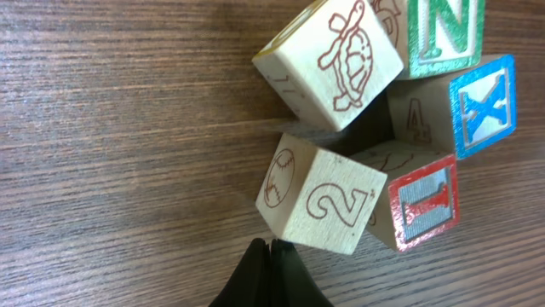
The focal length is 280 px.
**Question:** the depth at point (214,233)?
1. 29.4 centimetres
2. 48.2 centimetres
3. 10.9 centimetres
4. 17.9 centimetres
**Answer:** 3

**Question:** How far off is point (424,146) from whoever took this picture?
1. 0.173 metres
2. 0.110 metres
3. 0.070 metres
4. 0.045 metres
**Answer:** 2

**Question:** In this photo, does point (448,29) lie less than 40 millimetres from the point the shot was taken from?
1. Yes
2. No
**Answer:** 2

